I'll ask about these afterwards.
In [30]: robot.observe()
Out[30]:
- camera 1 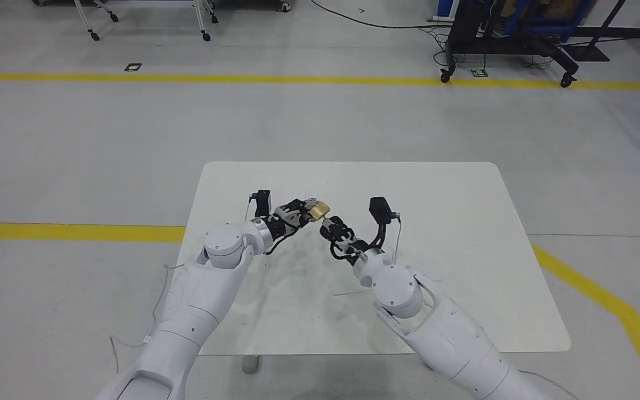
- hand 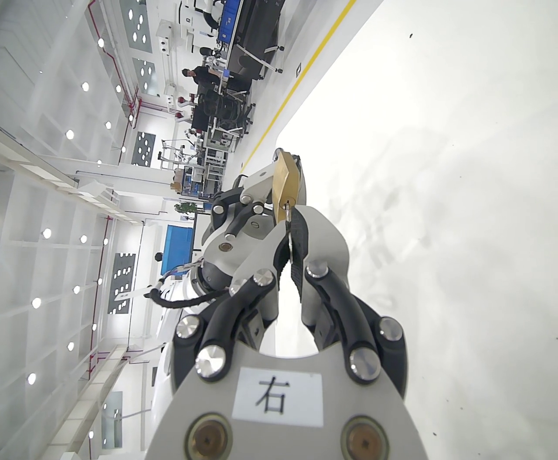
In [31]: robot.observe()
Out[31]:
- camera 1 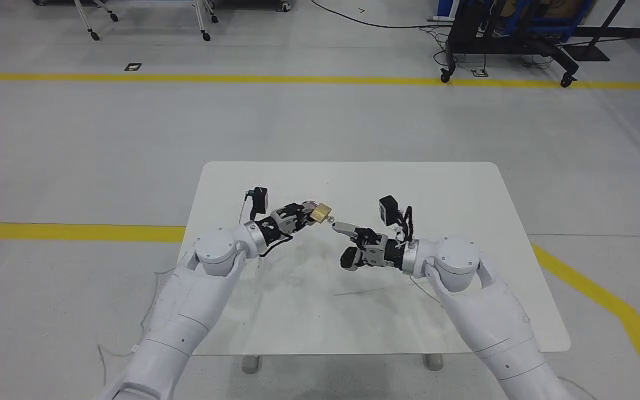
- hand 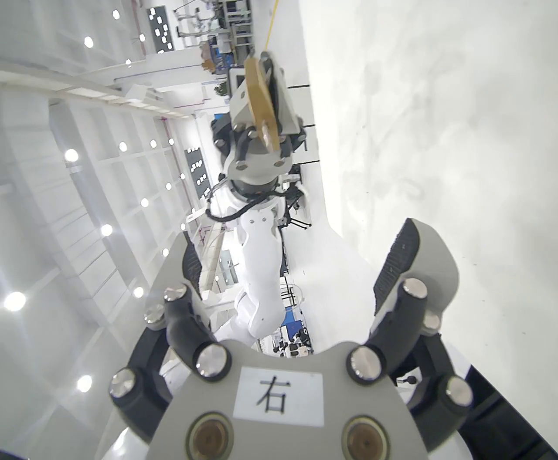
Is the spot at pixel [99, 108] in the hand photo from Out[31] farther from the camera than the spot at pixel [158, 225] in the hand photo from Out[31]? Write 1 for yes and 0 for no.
0
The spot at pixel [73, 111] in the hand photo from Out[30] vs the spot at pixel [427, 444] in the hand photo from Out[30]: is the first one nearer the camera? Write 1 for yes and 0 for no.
0
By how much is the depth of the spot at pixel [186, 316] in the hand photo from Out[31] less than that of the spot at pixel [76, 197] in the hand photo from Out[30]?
168.1 inches
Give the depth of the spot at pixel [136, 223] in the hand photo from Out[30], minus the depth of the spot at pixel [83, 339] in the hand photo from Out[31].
80.4 inches
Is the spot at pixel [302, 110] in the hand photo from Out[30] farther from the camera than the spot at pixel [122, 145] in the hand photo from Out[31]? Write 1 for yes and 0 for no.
0
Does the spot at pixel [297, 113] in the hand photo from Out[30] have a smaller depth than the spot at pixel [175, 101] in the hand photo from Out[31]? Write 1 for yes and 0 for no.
1
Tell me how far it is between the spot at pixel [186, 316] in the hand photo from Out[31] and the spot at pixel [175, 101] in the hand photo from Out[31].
300.7 inches
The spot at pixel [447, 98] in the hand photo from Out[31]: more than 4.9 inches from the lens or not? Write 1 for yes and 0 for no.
1
